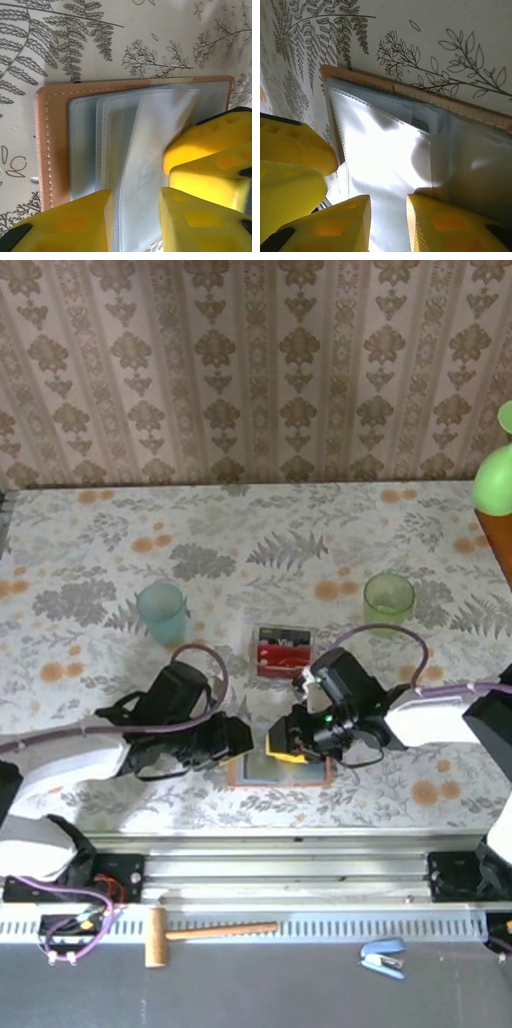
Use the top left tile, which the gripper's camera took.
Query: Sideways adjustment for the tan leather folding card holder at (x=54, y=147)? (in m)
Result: 0.033 to the left
